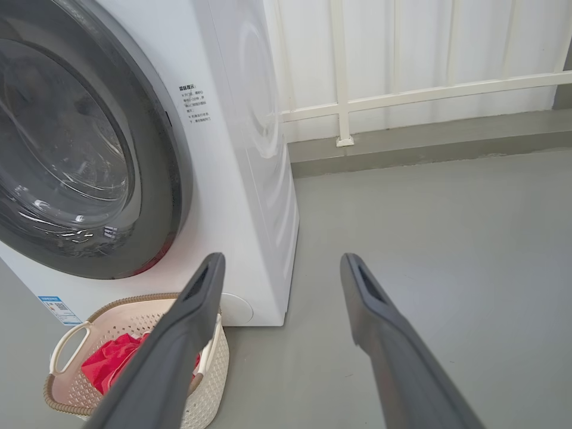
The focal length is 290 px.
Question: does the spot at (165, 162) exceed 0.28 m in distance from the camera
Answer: Yep

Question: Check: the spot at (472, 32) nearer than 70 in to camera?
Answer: Yep

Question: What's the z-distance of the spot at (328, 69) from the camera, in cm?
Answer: About 130.7 cm

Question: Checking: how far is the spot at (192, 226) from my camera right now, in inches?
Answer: About 19.9 in

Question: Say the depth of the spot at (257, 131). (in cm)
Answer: About 55.7 cm

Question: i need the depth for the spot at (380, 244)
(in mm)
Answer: About 869 mm

